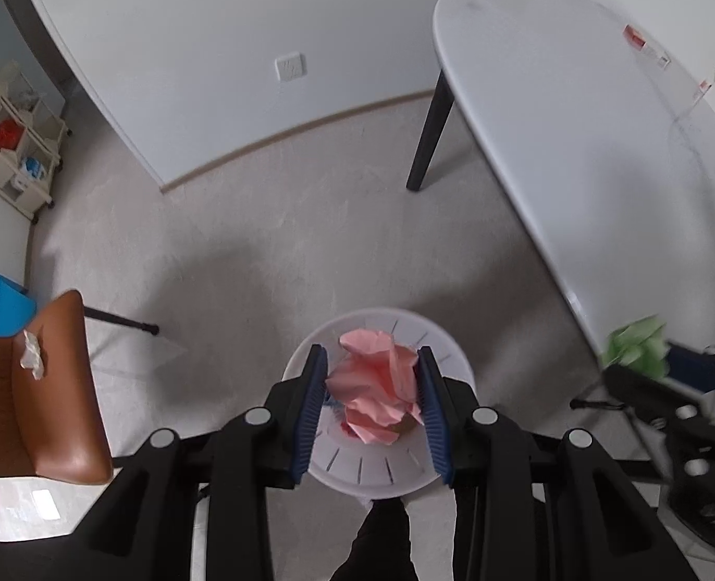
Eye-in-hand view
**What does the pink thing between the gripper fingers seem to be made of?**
Crumpled paper

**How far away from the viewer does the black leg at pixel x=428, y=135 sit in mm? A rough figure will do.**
771

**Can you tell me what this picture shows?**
A black robotic gripper holds a crumpled piece of pink paper over a round white slotted bin, beside a white table.

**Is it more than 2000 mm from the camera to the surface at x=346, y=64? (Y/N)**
N.

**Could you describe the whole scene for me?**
Seen from above, a black two-fingered gripper holds crumpled pink paper over a white slotted bin on a grey floor. A white table with rounded edges and dark legs stands on the right, with a crumpled green piece near its edge. On the left are a brown chair with a scrap of white on it and a white shelf unit holding a few items.

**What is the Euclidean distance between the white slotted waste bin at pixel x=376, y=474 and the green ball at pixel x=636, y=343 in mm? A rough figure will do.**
393

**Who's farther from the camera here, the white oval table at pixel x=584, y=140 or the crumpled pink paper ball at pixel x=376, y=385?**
white oval table

